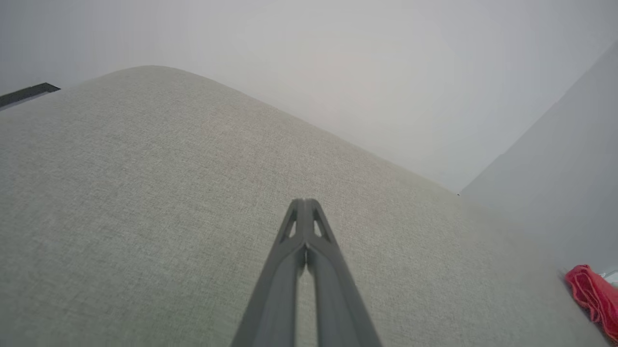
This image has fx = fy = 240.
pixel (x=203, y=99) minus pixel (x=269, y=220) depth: 14 centimetres
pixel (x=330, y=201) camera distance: 29 centimetres
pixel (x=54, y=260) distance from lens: 14 centimetres
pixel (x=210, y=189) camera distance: 23 centimetres
